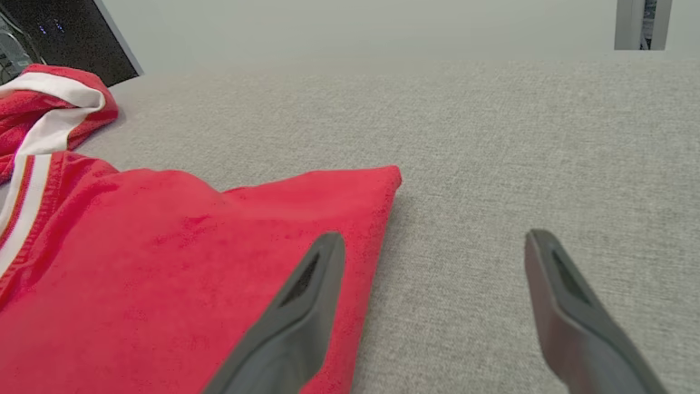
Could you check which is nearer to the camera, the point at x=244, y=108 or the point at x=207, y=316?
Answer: the point at x=207, y=316
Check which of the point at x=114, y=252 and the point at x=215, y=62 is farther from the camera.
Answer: the point at x=215, y=62
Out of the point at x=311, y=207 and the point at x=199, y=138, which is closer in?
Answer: the point at x=311, y=207
